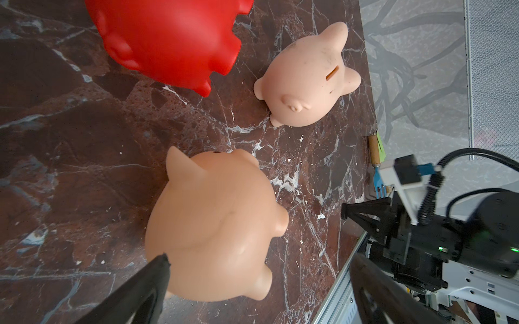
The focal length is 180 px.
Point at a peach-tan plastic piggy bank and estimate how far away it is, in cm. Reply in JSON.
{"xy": [307, 78], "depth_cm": 20.5}
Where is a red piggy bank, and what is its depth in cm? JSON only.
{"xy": [172, 39], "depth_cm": 11.9}
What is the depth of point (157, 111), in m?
0.185
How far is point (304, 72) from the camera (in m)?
0.205
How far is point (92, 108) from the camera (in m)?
0.153
